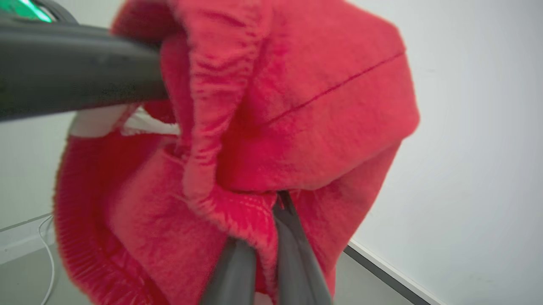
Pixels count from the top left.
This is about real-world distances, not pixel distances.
1. Distance of pixel (451, 72) relative to pixel (477, 88)? Tell me briefly.
Estimated: 5.9 centimetres.
2. In three-dimensional space, how far apart are pixel (435, 80) and pixel (460, 34)? Tell me briefly.
About 9.5 centimetres.
3. Nearer to camera: pixel (433, 48), or pixel (370, 251)? Tell me briefly.
Looks like pixel (433, 48).
4. Report the depth value at pixel (477, 88). Tell me briefly.
The camera is 40.5 centimetres from pixel (477, 88).
5. Check whether the distance from the camera to pixel (435, 80) exceeds 80 centimetres.
No
6. depth from camera for pixel (460, 34)
Tell me briefly.
Depth: 39.7 centimetres.
7. how about pixel (451, 72), is it farther than 20 centimetres from the camera
Yes
